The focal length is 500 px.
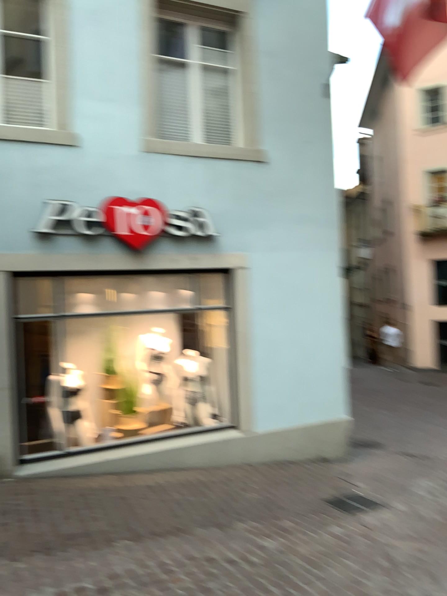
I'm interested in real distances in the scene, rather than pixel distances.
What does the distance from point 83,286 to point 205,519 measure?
243 centimetres

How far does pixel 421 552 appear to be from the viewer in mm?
3631

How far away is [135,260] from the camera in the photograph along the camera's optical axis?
4.90 m

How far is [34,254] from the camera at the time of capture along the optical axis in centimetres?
461

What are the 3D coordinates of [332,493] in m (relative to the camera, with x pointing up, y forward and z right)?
(-1.96, 4.82, 1.07)

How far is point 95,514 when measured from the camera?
150 inches

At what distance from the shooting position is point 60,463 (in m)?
4.73

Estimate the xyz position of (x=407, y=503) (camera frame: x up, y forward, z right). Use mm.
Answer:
(-1990, 4676, 1741)

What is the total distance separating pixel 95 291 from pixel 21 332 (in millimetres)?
802

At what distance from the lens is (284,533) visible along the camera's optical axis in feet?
12.4

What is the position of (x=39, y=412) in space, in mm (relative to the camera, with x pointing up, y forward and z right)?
(-1138, 4688, -1726)

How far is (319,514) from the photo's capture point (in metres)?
4.24

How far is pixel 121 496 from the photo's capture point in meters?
4.24

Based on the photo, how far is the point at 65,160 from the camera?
4781 mm
